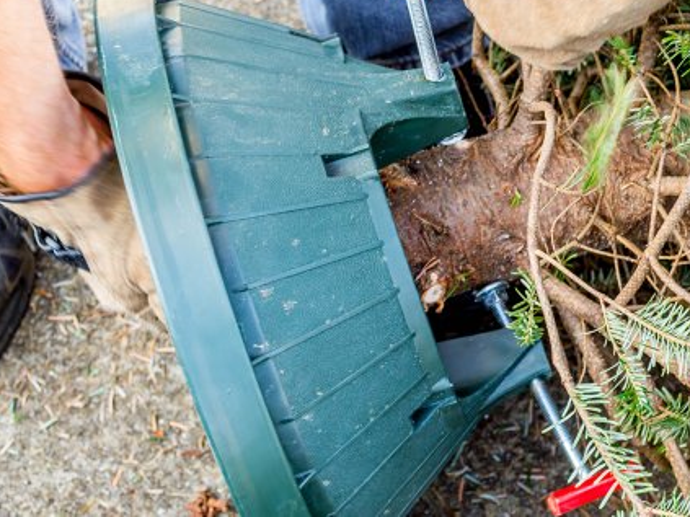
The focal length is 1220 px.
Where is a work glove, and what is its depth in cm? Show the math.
Position in the image: (85, 220)
Endpoints: (69, 74), (160, 318)
Apparent size = sqrt((160 - 69)**2 + (318 - 74)**2) = 260 px
True size ~ 15.5 cm
Distance = focal length * true size / apparent size = 1220 * 15.5 / 260 = 72.7 cm
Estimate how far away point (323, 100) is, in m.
0.696
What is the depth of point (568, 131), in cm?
76.8
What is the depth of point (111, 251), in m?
0.727
